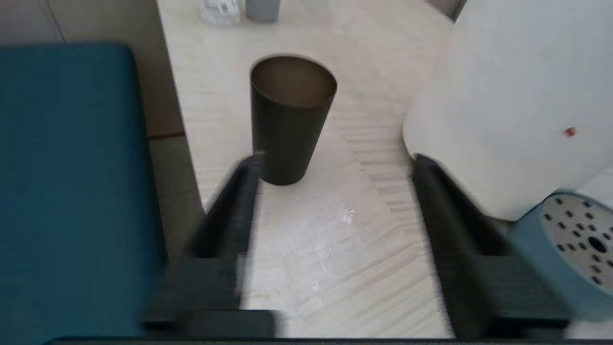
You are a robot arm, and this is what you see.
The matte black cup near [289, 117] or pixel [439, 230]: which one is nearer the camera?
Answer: Pixel [439, 230] is closer.
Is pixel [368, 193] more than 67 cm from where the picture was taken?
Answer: No.
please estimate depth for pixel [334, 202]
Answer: About 34 cm from the camera.
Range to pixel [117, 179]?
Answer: Roughly 64 cm.
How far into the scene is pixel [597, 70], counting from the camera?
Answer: The depth is 22 cm.
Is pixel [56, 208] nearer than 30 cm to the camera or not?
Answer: No.
